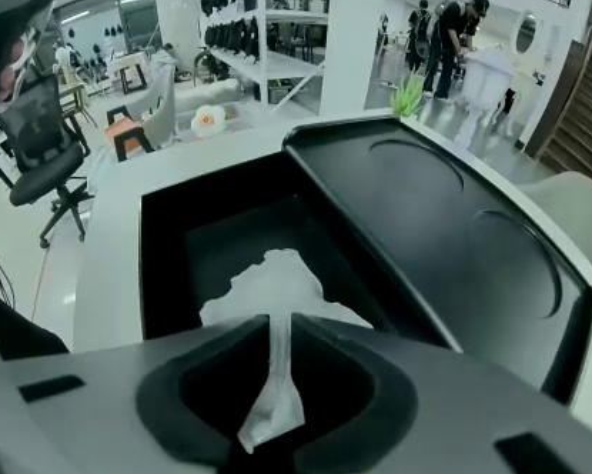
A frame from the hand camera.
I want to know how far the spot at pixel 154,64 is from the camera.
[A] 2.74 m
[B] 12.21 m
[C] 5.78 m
[A] 2.74 m
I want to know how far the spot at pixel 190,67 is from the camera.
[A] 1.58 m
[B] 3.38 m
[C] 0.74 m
[B] 3.38 m
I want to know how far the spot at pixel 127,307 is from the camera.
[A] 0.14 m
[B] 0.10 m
[A] 0.14 m
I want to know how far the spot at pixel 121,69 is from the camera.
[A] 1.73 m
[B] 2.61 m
[B] 2.61 m
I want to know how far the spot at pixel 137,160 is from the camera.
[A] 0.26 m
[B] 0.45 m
[A] 0.26 m
